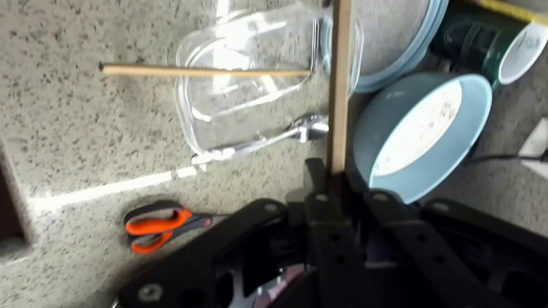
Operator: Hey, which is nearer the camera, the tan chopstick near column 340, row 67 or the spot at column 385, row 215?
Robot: spot at column 385, row 215
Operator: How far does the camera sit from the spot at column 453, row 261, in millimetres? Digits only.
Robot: 90
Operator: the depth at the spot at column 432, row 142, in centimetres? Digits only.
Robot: 60.5
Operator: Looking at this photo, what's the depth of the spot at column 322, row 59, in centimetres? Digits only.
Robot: 42.4
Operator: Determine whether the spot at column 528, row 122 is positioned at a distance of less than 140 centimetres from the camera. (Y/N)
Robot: Y
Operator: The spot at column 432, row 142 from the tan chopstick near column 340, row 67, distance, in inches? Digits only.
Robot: 20.4
